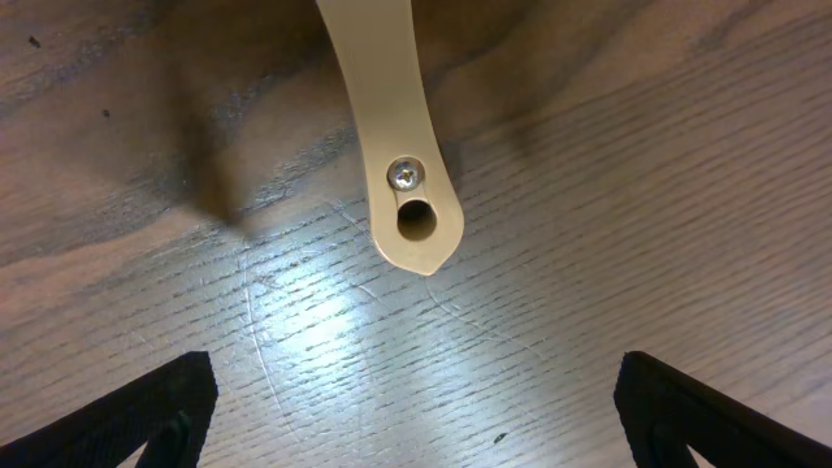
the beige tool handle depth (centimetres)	11.4
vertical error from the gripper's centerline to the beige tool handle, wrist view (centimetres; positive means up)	2.6
